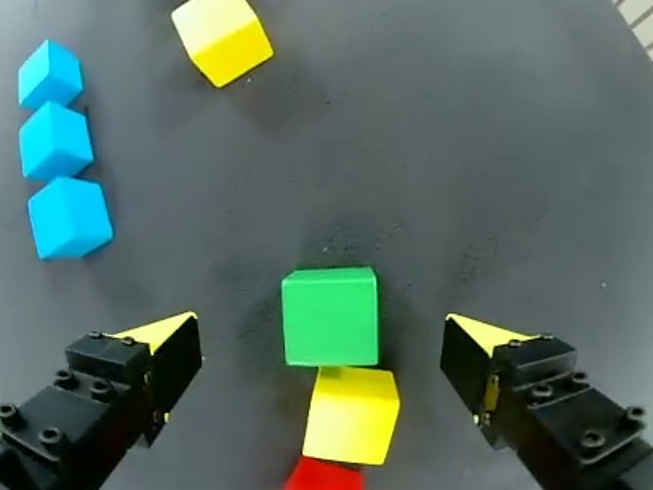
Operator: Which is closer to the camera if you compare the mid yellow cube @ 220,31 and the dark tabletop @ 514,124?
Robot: mid yellow cube
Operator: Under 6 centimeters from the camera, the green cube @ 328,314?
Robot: nope
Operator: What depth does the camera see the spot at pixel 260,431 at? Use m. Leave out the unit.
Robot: 0.141
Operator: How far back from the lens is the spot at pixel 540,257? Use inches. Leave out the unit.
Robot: 5.0
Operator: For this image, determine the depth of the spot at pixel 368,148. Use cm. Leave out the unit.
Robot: 13.2
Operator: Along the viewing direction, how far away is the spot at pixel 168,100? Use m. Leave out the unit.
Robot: 0.139
